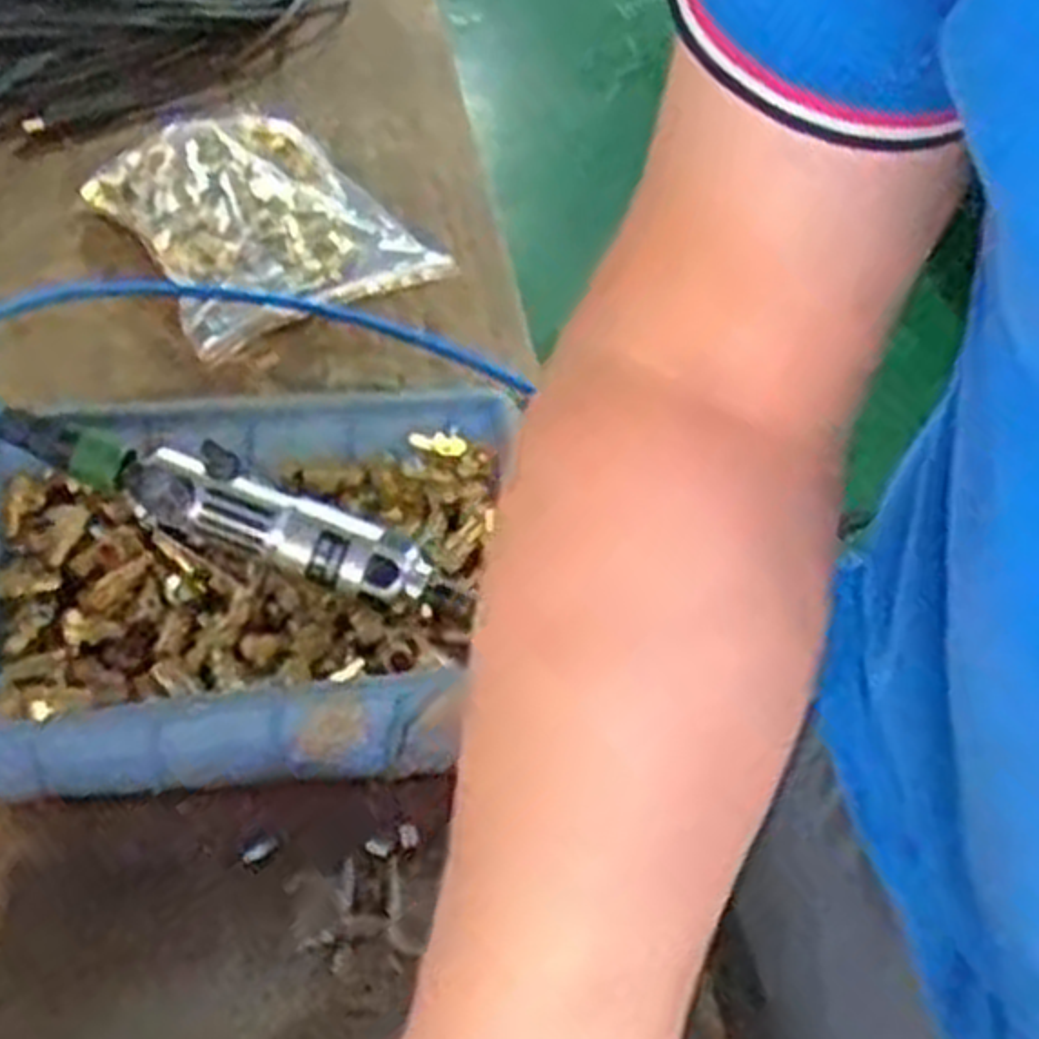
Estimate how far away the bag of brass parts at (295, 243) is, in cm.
103.5
